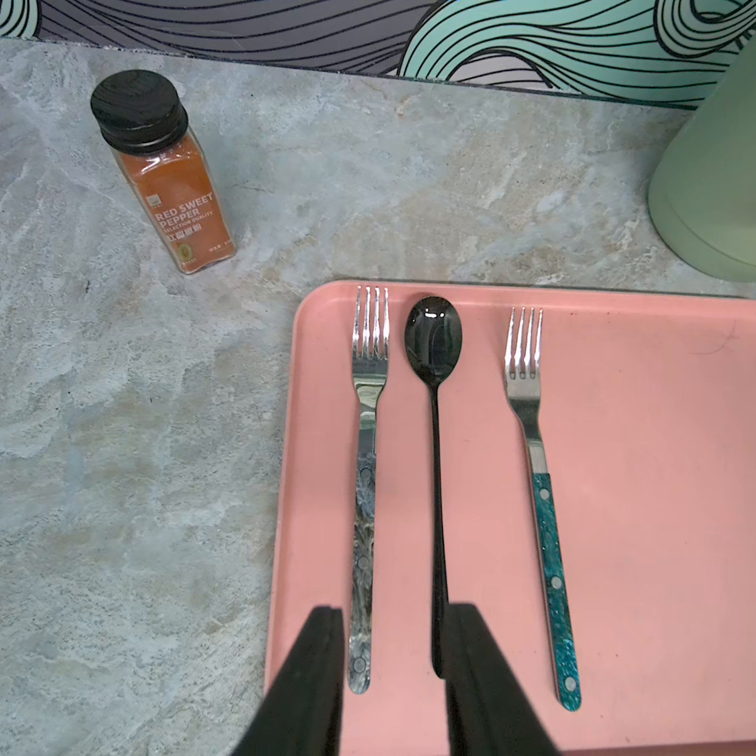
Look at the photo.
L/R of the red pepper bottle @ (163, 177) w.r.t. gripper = left
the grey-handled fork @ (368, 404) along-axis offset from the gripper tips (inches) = 7
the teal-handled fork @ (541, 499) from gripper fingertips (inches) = 7
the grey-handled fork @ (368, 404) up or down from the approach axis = down
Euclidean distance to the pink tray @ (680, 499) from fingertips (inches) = 10
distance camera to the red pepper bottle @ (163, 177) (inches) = 9
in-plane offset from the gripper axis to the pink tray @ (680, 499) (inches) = right: 7, then down: 4
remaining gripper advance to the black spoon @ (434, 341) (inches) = 8
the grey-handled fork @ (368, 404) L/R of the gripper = left
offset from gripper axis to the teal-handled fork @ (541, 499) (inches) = right: 3, then down: 3
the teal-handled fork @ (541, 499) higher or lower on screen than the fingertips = higher
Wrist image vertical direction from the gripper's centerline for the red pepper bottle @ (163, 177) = up
